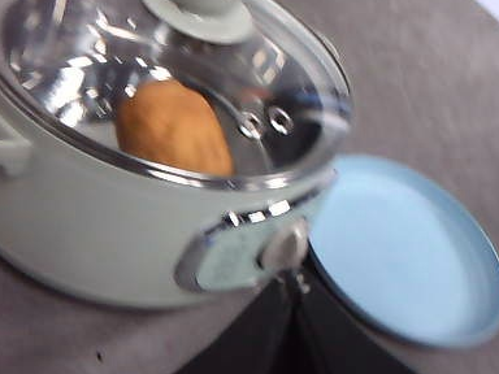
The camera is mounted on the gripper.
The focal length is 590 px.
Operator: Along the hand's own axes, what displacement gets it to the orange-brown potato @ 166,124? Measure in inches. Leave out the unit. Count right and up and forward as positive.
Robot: (-3.0, -1.1, 9.2)
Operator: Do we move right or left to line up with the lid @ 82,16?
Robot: left
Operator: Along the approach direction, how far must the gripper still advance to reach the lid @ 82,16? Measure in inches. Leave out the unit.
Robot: 12.1
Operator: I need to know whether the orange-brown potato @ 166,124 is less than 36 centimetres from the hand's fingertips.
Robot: yes
